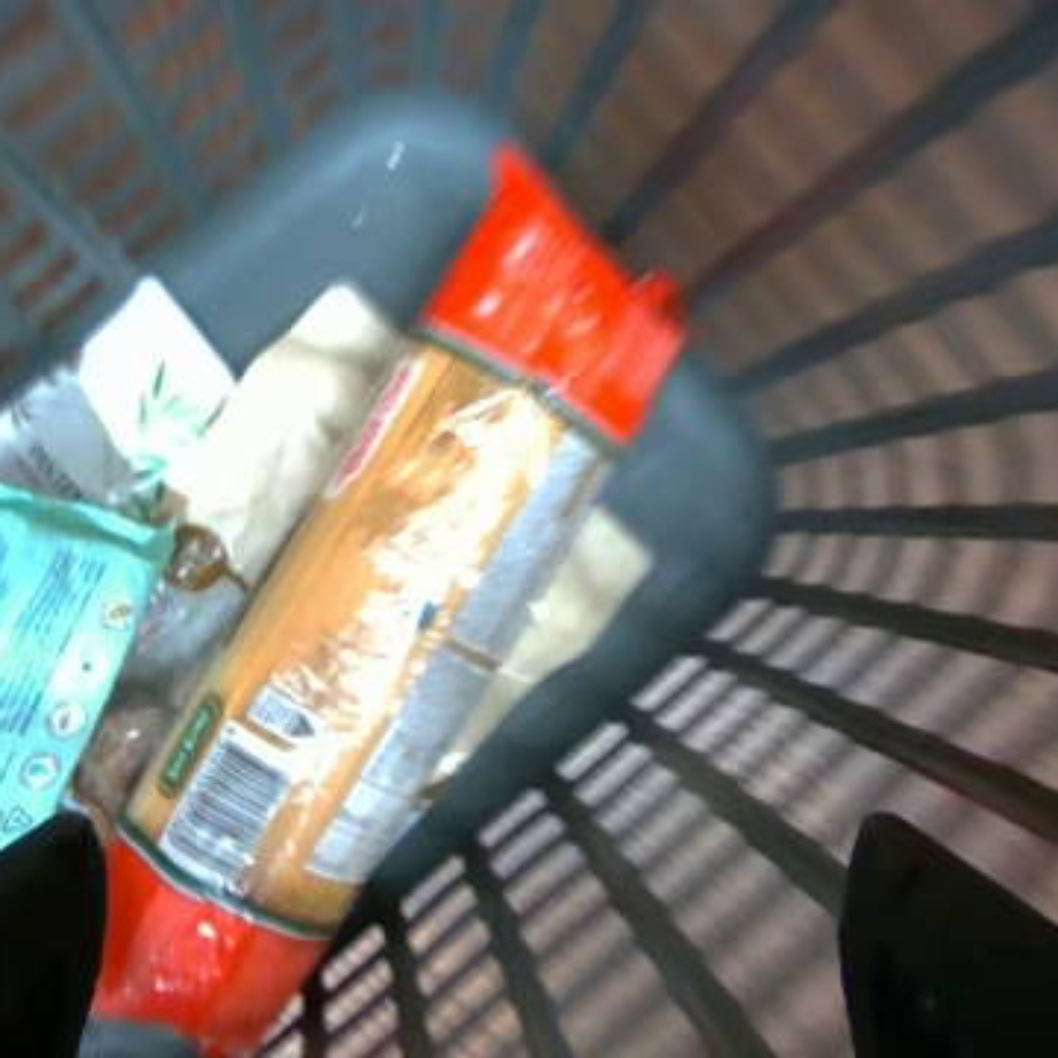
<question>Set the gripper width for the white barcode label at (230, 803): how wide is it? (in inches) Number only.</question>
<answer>1.1</answer>
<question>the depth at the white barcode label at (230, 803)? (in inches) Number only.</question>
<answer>11.5</answer>
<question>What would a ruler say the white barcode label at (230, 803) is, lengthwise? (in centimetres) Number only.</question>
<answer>4.4</answer>
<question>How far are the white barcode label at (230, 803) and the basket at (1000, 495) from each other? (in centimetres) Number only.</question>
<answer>23.3</answer>
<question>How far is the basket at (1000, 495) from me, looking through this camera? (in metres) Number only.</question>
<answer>0.241</answer>
